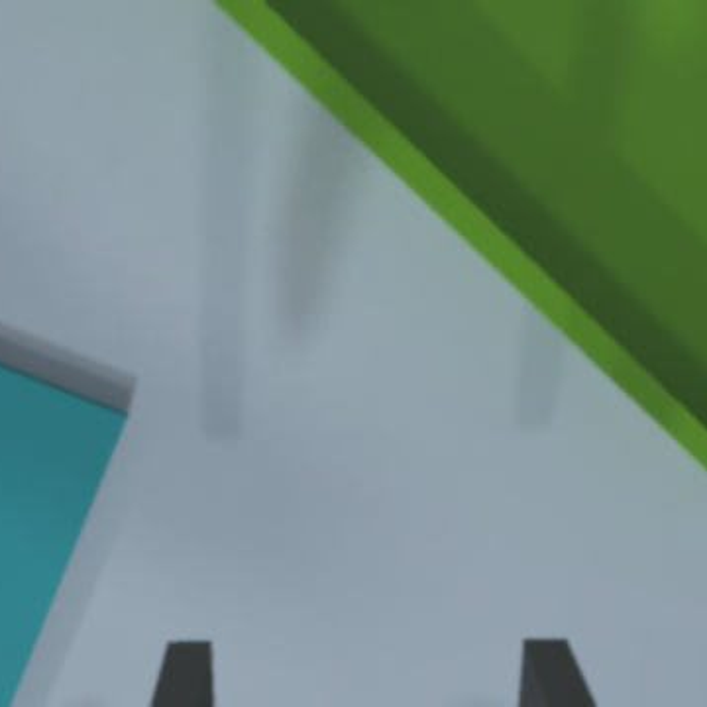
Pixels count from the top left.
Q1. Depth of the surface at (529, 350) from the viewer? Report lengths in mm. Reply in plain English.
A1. The depth is 148 millimeters.

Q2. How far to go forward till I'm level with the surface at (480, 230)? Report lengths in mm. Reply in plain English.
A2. The surface at (480, 230): 6 millimeters.

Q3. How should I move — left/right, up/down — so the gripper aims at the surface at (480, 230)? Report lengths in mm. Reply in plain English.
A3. 15 millimeters right and 69 millimeters up to line up with the surface at (480, 230).

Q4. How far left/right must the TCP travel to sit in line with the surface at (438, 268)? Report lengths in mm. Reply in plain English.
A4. From here, 13 millimeters right.

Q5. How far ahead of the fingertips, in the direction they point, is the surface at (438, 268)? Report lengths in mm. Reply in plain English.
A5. Approximately 29 millimeters.

